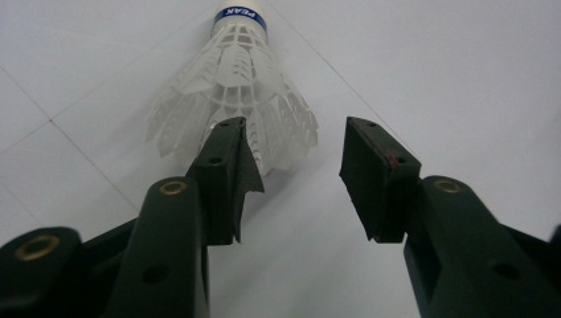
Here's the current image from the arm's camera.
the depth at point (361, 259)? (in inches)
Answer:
Around 5.5 inches
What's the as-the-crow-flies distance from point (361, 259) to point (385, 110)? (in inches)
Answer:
Around 3.1 inches
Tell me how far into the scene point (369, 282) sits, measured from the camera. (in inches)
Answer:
Around 5.4 inches
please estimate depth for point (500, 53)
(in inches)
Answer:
Around 7.0 inches
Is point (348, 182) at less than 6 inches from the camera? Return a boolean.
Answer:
True
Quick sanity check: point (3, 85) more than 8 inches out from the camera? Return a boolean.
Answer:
False
